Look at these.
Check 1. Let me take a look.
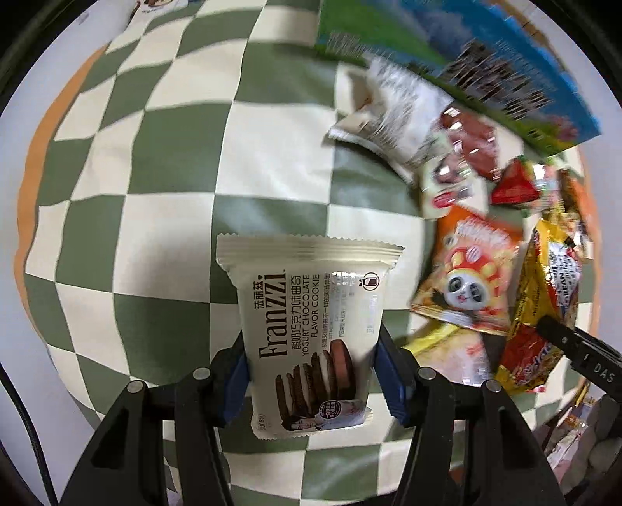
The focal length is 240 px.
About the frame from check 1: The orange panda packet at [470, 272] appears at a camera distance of 163 millimeters.
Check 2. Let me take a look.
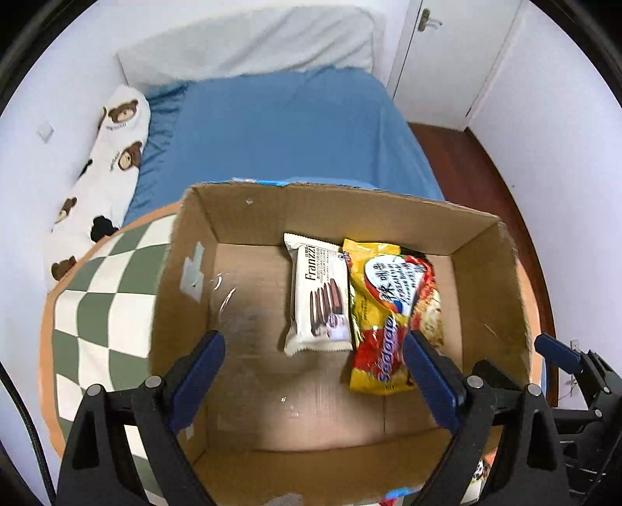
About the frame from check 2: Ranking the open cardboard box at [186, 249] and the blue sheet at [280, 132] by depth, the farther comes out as the blue sheet.
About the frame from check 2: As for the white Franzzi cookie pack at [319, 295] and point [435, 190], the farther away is point [435, 190].
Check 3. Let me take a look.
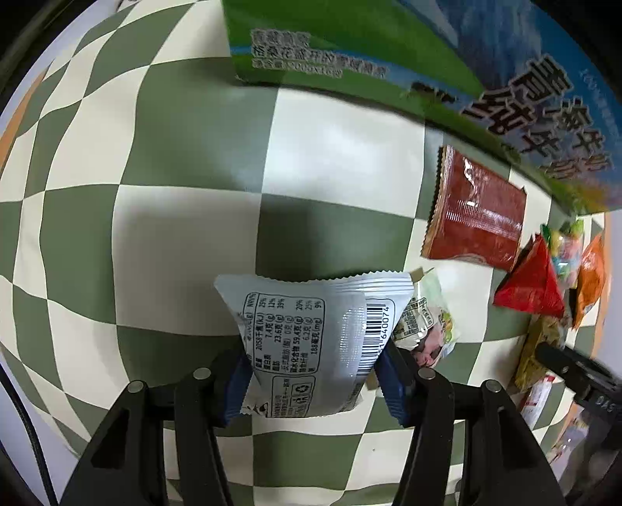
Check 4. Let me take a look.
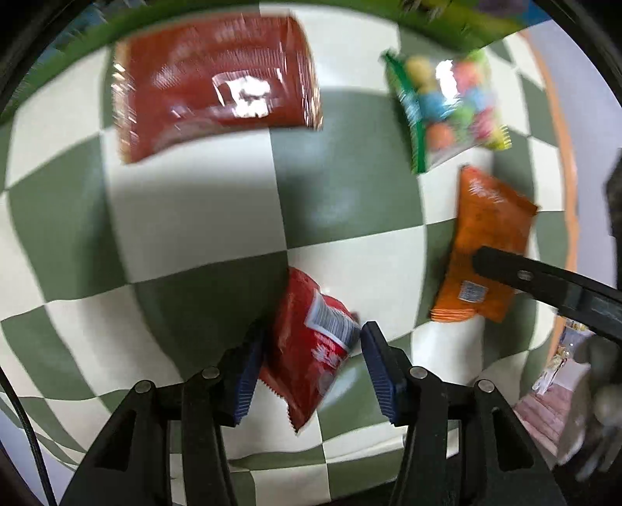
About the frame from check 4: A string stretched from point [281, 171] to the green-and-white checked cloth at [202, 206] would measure 40 millimeters.
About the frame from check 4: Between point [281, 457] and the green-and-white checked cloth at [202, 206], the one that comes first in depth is the green-and-white checked cloth at [202, 206].
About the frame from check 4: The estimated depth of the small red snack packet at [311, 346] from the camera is 97 millimeters.
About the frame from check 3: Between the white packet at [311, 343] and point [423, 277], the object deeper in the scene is point [423, 277].
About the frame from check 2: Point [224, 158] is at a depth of 777 millimeters.
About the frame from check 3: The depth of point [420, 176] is 119 millimeters.
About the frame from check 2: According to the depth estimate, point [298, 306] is 220 millimeters from the camera.
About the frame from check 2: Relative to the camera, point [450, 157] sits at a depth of 1488 millimeters.
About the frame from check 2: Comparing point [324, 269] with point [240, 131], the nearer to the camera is point [324, 269].
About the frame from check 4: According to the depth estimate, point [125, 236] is 92 millimeters from the camera.
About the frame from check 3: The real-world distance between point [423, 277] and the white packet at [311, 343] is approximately 79 millimeters.
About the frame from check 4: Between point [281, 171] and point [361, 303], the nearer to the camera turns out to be point [281, 171].
